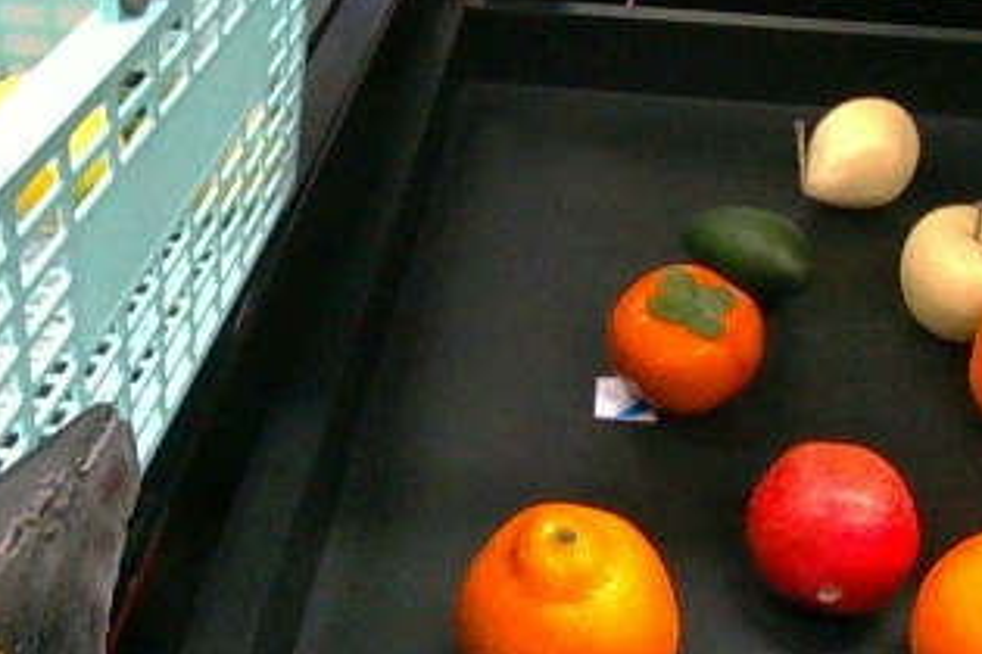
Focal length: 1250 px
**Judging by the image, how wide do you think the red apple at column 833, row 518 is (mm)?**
78 millimeters

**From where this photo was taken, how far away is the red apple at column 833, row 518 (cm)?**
56.1 centimeters

